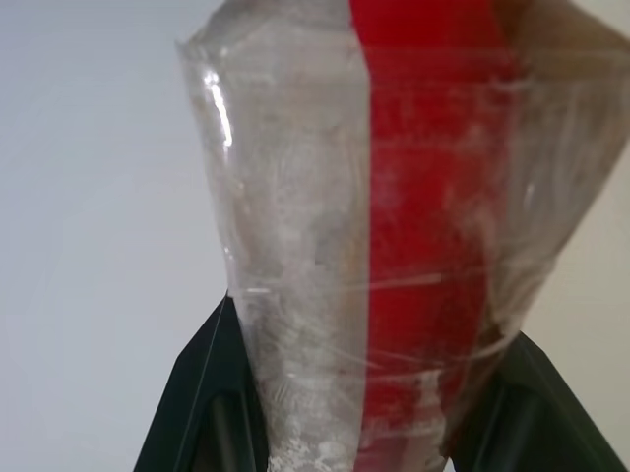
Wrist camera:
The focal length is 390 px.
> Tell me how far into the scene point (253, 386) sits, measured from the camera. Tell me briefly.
The photo places point (253, 386) at a depth of 6.6 cm.
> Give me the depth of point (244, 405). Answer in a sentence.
From the look of it, point (244, 405) is 6.2 cm from the camera.
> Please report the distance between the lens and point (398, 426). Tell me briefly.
The camera sees point (398, 426) at a depth of 6.6 cm.
